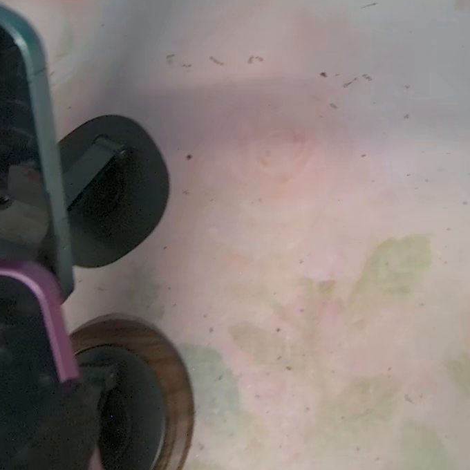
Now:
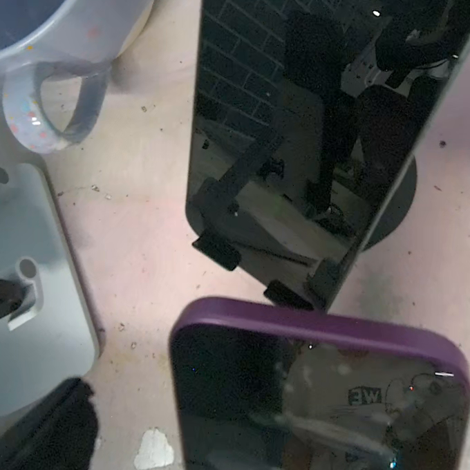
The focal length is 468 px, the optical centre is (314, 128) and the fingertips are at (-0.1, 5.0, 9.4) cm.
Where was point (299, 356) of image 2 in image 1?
out of view
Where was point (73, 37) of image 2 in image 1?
out of view
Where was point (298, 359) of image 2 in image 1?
out of view
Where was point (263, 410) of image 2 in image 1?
out of view
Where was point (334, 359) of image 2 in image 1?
out of view
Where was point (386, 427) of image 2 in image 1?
[3, 335]
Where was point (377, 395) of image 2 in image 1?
out of view
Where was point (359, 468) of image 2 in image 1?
out of view
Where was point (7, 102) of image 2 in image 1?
out of view
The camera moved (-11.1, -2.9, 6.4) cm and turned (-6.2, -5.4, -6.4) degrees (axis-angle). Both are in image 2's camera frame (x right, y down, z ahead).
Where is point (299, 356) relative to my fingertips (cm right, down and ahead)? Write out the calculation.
Same point in image 1: out of view, so can't triangulate
Depth ≈ 10.4 cm
Right of the camera ≈ -0.3 cm
Down from the camera ≈ 4.7 cm
Offset = (right, down, depth) − fingertips = (-0.3, 4.7, 10.4) − (-0.1, 5.0, 9.4) = (-0.2, -0.3, 1.0) cm
Would closing now pinch that exact spot? maybe
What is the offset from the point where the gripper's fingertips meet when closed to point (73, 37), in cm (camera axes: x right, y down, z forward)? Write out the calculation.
Same point in image 1: out of view, so can't triangulate
Depth ≈ 19.5 cm
Right of the camera ≈ -10.1 cm
Down from the camera ≈ -3.6 cm
Offset = (right, down, depth) − fingertips = (-10.1, -3.6, 19.5) − (-0.1, 5.0, 9.4) = (-10.0, -8.6, 10.1) cm
Would closing now pinch that exact spot? no
